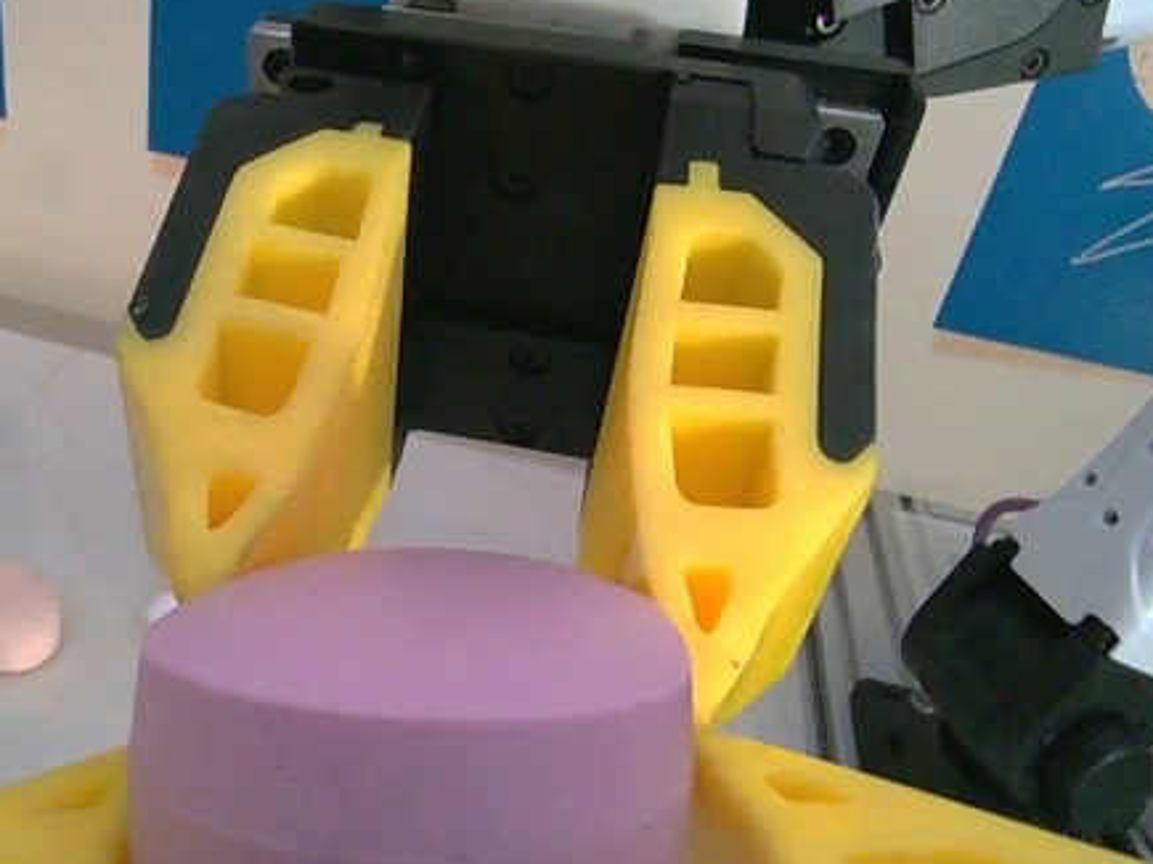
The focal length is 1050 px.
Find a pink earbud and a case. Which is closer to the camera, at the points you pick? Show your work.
Pink earbud: at (3, 618), depth ~ 46.8 cm
Case: at (409, 788), depth ~ 6.2 cm
Depths: 6.2 < 46.8
Closer to the camera: case
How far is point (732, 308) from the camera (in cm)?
11.3
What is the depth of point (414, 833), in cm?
6.1
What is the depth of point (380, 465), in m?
0.14
